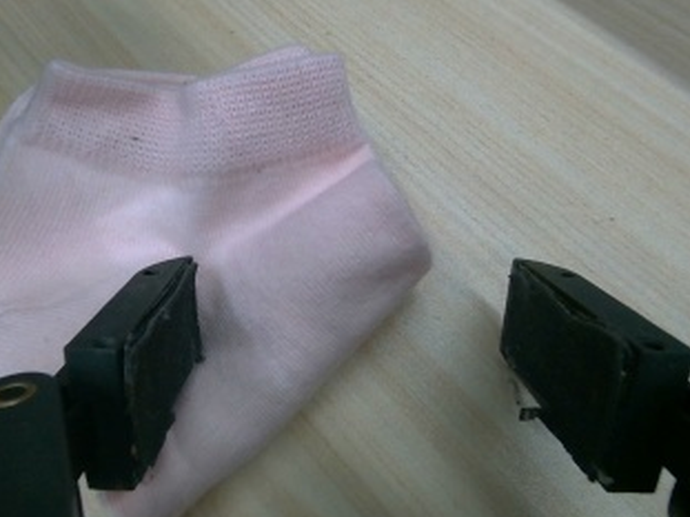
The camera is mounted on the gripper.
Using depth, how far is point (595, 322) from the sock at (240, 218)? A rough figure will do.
~7 cm
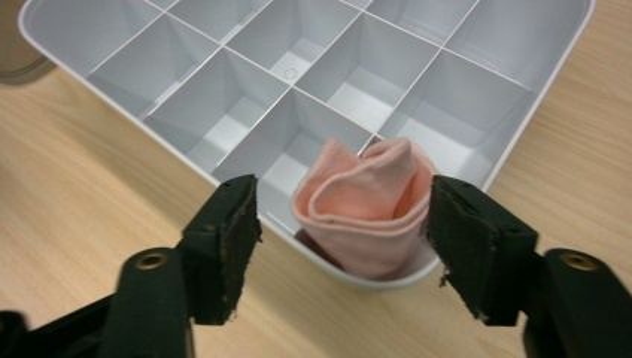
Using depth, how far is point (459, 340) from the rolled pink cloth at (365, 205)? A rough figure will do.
~12 cm
